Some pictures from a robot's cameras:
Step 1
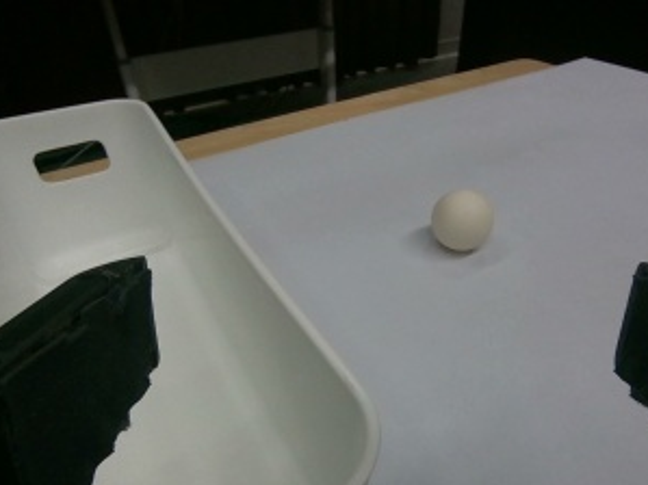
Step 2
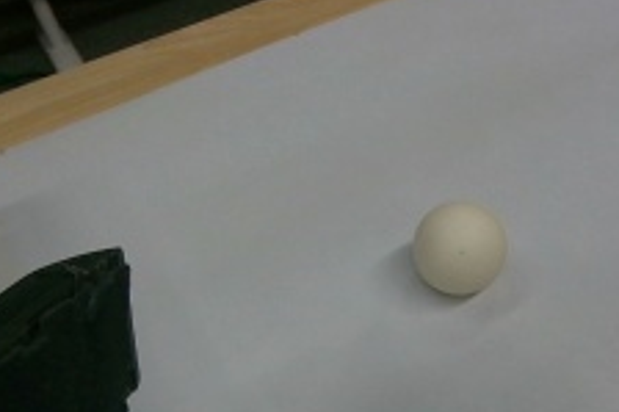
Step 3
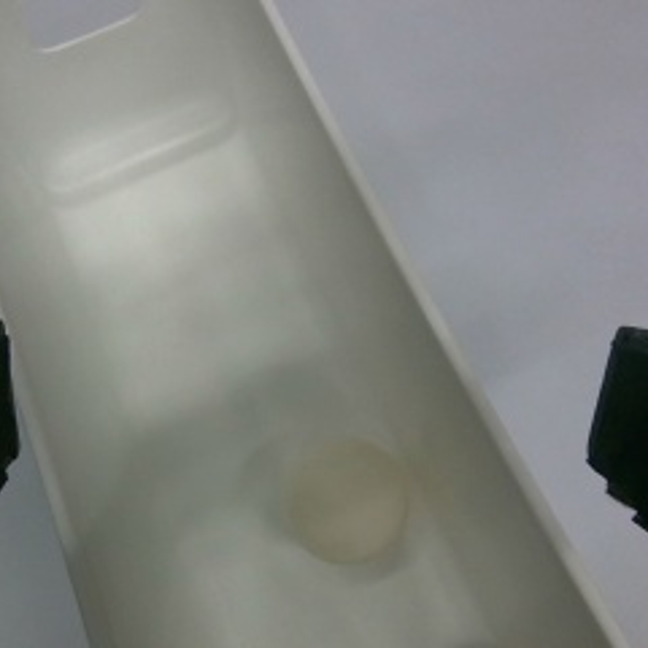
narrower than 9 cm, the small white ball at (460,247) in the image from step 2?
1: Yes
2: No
1
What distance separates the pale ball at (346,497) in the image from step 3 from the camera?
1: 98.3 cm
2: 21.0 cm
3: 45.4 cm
2
